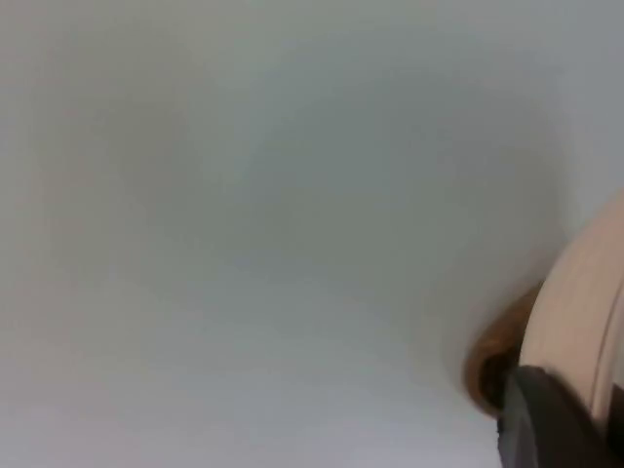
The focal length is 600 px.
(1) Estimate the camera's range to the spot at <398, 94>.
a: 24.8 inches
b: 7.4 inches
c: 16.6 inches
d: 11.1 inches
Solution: d
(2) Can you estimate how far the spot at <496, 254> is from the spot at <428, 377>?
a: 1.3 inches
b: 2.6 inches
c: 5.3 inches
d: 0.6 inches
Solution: b
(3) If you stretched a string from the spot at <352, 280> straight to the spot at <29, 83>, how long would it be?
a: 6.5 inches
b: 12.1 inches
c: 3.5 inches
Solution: a
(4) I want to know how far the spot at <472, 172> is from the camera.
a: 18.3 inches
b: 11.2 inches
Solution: b
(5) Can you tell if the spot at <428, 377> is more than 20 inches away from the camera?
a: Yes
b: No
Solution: b
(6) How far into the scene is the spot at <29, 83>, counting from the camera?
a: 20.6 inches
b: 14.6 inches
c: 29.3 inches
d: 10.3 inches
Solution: d
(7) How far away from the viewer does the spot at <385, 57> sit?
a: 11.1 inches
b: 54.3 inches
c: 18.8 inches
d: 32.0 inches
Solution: a
